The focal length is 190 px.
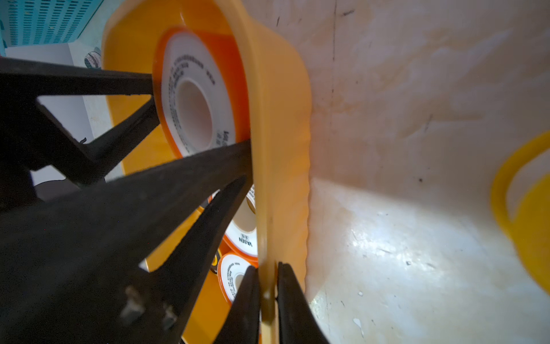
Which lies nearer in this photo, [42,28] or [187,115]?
[187,115]

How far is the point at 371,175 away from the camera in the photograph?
10.7cm

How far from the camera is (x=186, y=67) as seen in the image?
0.101 meters

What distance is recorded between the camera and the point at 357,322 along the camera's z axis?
5.35 inches

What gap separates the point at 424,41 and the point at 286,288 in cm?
11.2

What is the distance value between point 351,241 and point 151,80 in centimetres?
15.9

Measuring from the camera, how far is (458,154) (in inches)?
3.28

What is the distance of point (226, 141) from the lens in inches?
3.92

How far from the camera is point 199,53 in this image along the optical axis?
93 millimetres

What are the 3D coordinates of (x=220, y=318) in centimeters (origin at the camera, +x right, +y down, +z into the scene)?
(-4.8, 13.8, 18.9)

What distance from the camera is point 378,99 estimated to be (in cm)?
9.7

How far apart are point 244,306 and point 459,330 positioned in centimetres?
11.5

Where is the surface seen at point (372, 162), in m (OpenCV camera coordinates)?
(0.057, -0.002, 0.106)

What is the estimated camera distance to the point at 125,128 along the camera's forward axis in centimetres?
12.5

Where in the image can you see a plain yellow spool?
(523, 202)

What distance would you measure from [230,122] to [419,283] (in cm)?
12.9

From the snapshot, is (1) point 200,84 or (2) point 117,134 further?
(2) point 117,134

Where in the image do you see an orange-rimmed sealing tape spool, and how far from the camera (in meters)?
(178,59), 0.103 meters
